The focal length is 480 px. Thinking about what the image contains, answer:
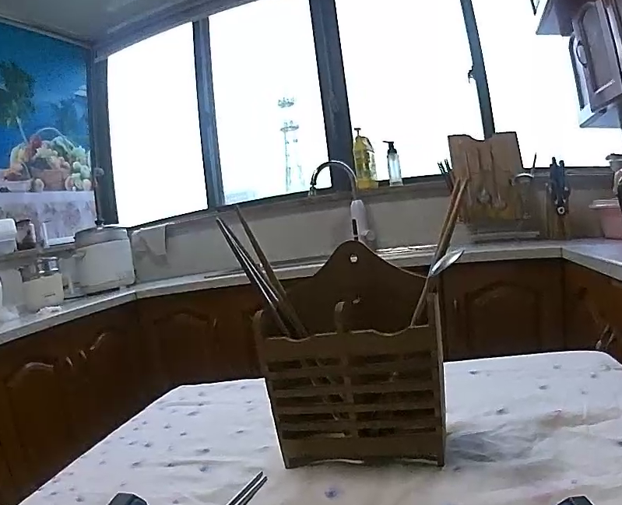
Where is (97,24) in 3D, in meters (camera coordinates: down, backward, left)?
(-1.267, -2.171, 1.121)

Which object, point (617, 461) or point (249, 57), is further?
point (249, 57)

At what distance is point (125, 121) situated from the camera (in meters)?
2.359

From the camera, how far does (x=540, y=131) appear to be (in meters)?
1.883

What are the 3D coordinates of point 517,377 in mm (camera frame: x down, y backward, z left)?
(134, -487, -231)

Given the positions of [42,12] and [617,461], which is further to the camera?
[42,12]

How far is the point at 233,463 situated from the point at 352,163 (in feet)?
5.881

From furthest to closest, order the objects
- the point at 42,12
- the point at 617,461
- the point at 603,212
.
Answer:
the point at 42,12, the point at 603,212, the point at 617,461

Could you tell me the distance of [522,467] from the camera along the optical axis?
1.011ft

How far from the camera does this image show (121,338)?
5.053 ft

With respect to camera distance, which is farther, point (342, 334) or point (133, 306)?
point (133, 306)

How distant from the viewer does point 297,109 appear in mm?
2150

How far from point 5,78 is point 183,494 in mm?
2152

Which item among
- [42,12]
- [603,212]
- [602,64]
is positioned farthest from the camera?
[42,12]

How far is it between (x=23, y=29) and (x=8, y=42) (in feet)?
0.436

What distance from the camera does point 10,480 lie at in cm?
97.0

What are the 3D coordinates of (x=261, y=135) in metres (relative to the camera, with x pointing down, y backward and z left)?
(-0.556, -2.199, 0.230)

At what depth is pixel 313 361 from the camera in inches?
14.09

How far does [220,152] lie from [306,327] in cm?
196.3

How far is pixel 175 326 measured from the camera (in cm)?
158.2

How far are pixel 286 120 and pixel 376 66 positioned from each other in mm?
474

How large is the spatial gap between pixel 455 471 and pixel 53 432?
1.246 metres

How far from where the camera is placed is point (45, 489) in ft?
1.278
